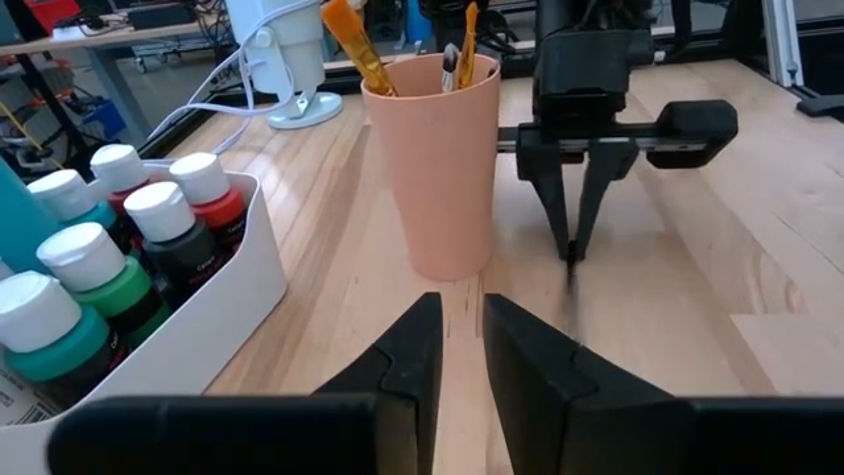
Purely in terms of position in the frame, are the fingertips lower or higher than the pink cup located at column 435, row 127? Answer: lower
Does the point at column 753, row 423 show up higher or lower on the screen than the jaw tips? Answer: lower
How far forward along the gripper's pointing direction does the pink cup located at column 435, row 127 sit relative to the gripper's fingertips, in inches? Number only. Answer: 5.0
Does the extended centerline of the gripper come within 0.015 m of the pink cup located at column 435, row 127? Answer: no
